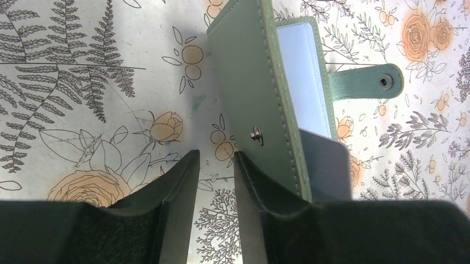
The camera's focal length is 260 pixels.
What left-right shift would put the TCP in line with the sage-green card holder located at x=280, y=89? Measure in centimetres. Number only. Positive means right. 2.2
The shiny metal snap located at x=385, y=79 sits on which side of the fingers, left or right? right
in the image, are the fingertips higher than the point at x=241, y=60 no
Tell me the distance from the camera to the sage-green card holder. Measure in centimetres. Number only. 8.2
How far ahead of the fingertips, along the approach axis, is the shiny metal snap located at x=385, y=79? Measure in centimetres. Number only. 3.8
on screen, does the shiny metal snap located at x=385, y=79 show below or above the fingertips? above
